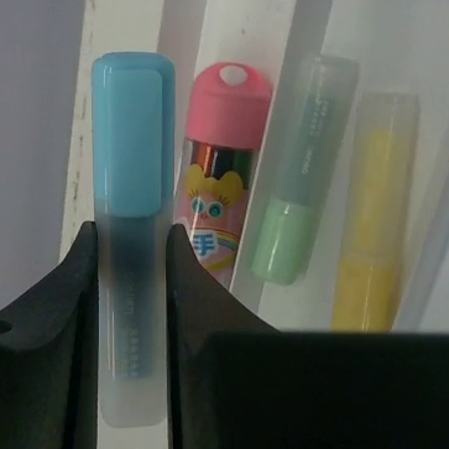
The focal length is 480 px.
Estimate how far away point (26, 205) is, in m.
0.437
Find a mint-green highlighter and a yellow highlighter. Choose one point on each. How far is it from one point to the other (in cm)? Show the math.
Mint-green highlighter: pixel (325, 82), depth ~ 22.9 cm
Yellow highlighter: pixel (367, 282), depth ~ 21.5 cm
Gap across the image ~ 9.4 cm
Depth gap = 22.9 - 21.5 = 1.4 cm
Distance = sqrt(gap across the image**2 + depth gap**2) = sqrt(9.4**2 + 1.4**2) = 9.5 cm
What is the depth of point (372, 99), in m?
0.222
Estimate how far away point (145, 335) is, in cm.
14.9
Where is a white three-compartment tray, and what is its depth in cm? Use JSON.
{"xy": [447, 26], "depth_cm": 19.7}
